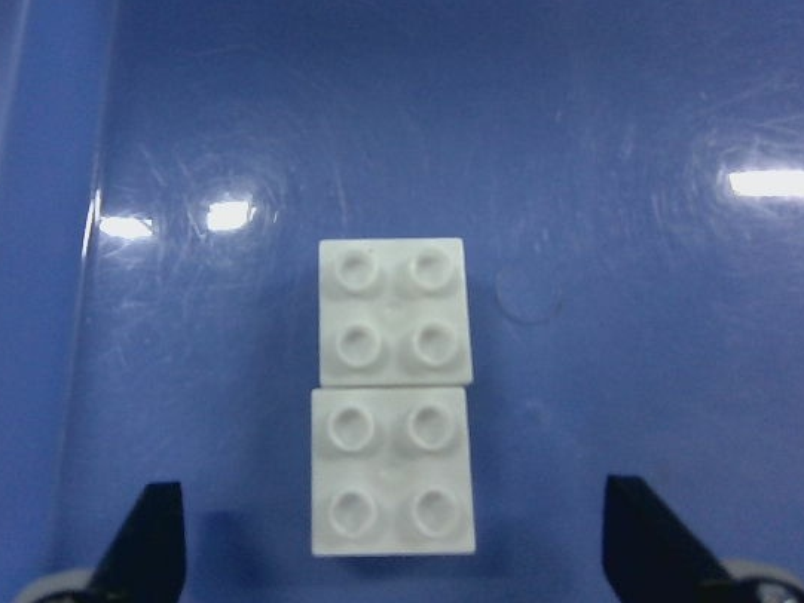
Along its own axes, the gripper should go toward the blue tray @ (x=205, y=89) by 48mm left and 98mm up.
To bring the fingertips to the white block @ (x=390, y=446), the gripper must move 2mm left, 21mm up and 21mm back.
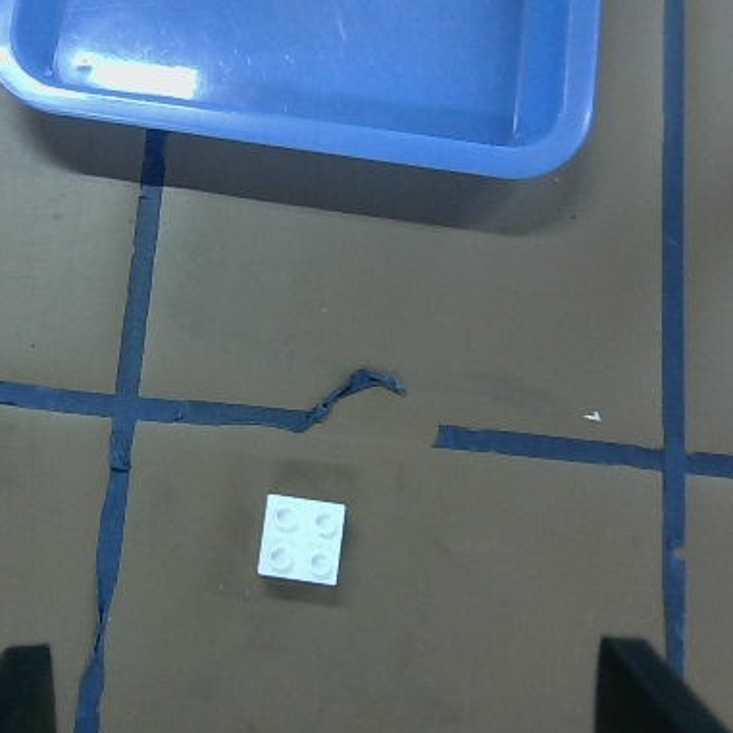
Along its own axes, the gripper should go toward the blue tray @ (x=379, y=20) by 46mm right and 186mm up.
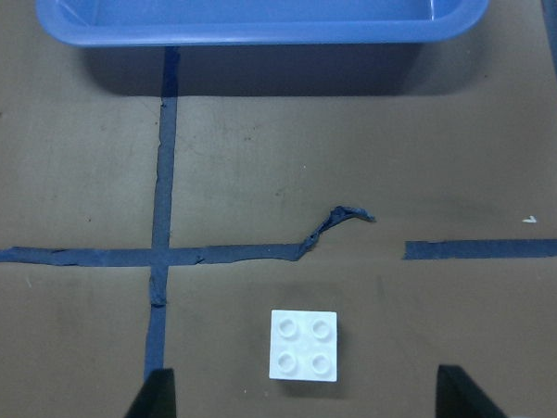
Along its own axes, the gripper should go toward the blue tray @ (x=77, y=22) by 133mm left and 172mm up.
